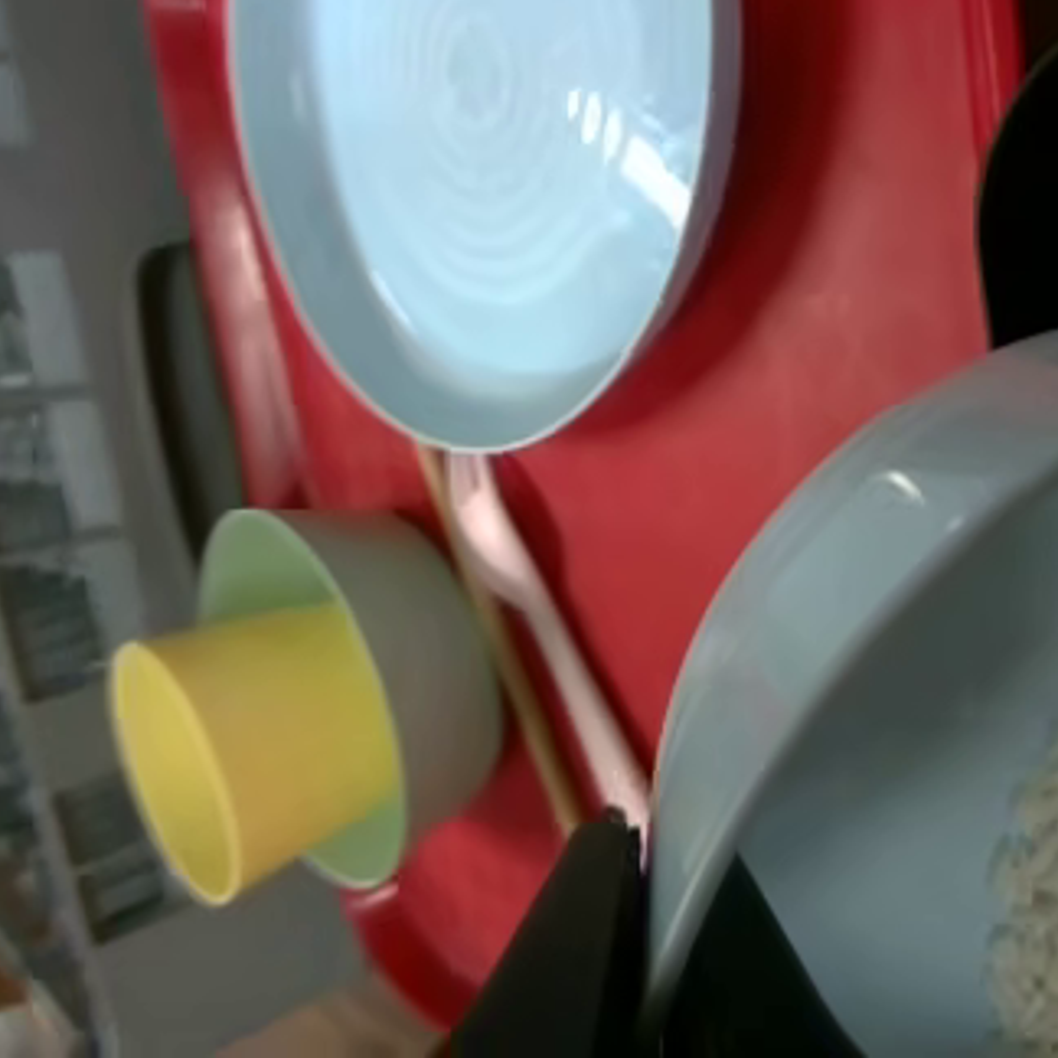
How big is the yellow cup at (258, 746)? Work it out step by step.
True span ~ 6.4 cm
Opposite edges: (224, 624), (291, 860)
Span in the image = sqrt((291 - 224)**2 + (860 - 624)**2) = 245 px
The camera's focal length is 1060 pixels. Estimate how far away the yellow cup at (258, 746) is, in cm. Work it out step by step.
Distance = focal length * true span / span in the image = 1060 * 6.4 / 245 = 27.7 cm
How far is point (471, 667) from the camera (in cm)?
30.2
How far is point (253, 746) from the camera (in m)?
0.266
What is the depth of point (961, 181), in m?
0.181
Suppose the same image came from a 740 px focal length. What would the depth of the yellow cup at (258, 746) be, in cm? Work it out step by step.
Distance = focal length * true span / span in the image = 740 * 6.4 / 245 = 19.3 cm
